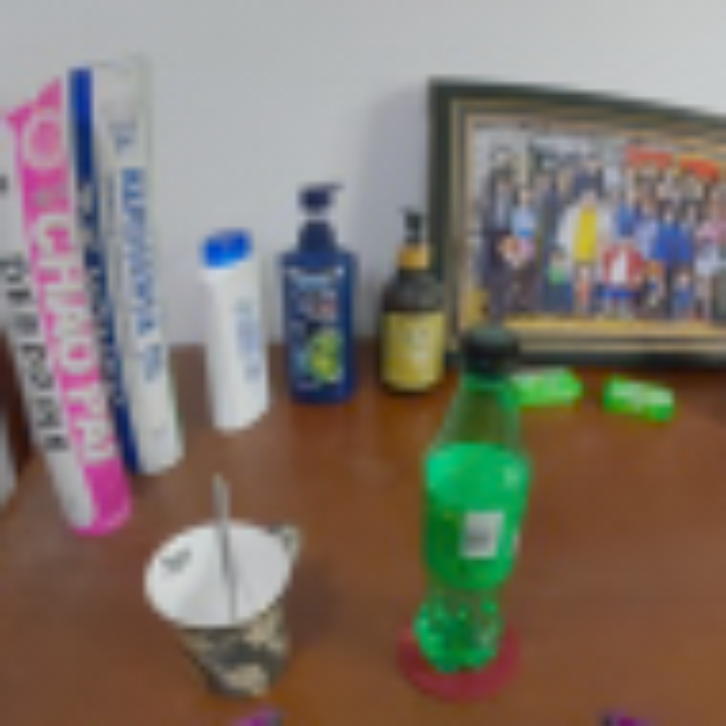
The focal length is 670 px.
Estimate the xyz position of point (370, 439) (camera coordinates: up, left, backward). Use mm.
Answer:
(-79, -7, -701)

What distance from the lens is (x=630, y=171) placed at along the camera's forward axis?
2.520 ft

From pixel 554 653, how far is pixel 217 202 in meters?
0.657

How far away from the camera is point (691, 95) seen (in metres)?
0.771

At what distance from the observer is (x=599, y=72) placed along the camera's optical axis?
2.494 ft

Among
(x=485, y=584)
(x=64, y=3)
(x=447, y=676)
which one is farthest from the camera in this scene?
(x=64, y=3)

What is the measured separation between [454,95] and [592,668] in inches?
24.05

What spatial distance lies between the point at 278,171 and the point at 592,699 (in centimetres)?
68.2

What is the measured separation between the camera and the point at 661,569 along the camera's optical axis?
515 mm

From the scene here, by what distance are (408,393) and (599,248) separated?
0.303m

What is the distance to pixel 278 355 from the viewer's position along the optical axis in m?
0.887

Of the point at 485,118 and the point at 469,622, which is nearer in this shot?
the point at 469,622

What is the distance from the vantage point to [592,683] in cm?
41.6

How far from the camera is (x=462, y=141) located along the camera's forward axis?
751 millimetres

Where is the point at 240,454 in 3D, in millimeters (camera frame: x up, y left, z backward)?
(-91, 128, -682)

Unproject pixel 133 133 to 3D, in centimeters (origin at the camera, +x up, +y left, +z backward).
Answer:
(19.5, 19.3, -51.3)

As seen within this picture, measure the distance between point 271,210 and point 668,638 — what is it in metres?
0.666

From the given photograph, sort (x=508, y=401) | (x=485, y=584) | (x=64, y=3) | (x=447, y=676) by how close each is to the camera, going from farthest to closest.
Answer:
(x=64, y=3) > (x=447, y=676) > (x=485, y=584) > (x=508, y=401)

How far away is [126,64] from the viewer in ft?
1.594

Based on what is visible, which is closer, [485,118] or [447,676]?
[447,676]

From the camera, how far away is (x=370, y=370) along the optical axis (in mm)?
833

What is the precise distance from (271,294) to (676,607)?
635 mm

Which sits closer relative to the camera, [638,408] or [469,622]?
[469,622]
